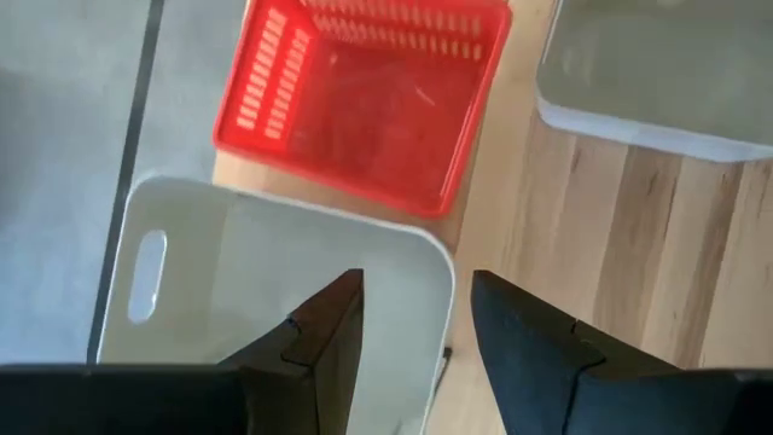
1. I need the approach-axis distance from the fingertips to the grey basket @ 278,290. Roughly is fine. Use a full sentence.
The gripper's remaining advance to be level with the grey basket @ 278,290 is 0.16 m.
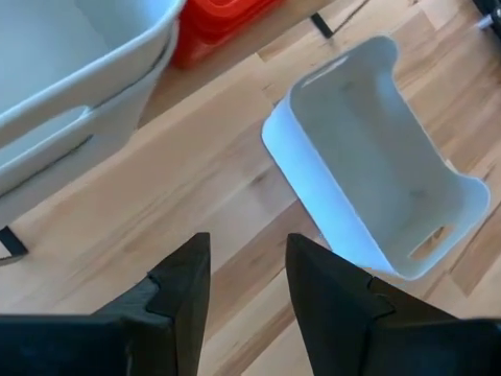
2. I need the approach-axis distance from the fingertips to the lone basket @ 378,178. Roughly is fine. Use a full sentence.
The gripper's remaining advance to be level with the lone basket @ 378,178 is 0.27 m.
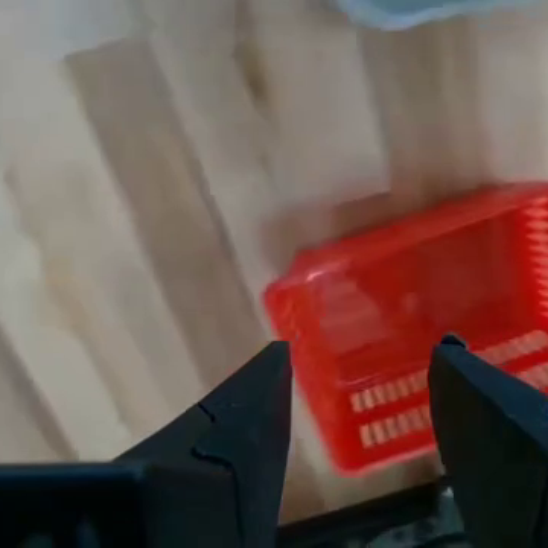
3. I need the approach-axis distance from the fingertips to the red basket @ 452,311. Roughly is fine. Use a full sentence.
The gripper's remaining advance to be level with the red basket @ 452,311 is 0.16 m.
